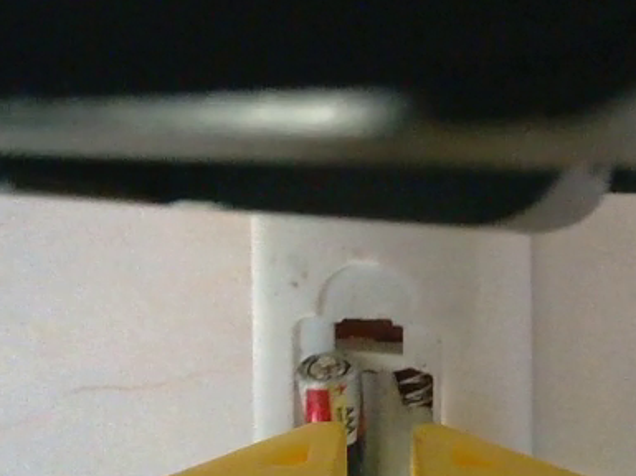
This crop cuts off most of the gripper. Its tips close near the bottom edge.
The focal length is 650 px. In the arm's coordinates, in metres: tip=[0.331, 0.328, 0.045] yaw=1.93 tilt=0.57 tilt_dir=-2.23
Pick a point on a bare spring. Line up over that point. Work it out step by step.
Bare spring: at (415, 392)
Going straight down, the gripper lands at: (401, 432)
Error right in the picture ≈ 0.002 m
Error up in the picture ≈ 0.007 m
Picture right, in the arm's axes = (cos(yaw), sin(yaw)) = (cos(1.93), sin(1.93)) = (-0.352, 0.936)
Picture up, in the arm's axes = (-sin(yaw), cos(yaw)) = (-0.936, -0.352)
Move = error right × picture right + error up × picture up = 0.002 × (-0.352, 0.936) + 0.007 × (-0.936, -0.352) = (-0.007, -0.001) m
Target = tip + move = (0.331, 0.328) + (-0.007, -0.001) = (0.324, 0.327) m
Length of the move = √((-0.007)² + (-0.001)²) = 0.007 m
Already lined up (within 0.02 m)? 0.007 < 0.02, so yes
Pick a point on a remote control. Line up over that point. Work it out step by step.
Remote control: at (498, 306)
Going straight down, the gripper lands at: (401, 432)
Error right in the picture ≈ 0.015 m
Error up in the picture ≈ 0.021 m
Picture right, in the arm's axes = (cos(yaw), sin(yaw)) = (cos(1.93), sin(1.93)) = (-0.352, 0.936)
Picture up, in the arm's axes = (-sin(yaw), cos(yaw)) = (-0.936, -0.352)
Move = error right × picture right + error up × picture up = 0.015 × (-0.352, 0.936) + 0.021 × (-0.936, -0.352) = (-0.025, 0.007) m
Target = tip + move = (0.331, 0.328) + (-0.025, 0.007) = (0.306, 0.335) m
Length of the move = √((-0.025)² + 0.007²) = 0.026 m
Already lined up (within 0.02 m)? 0.026 ≥ 0.02, so no
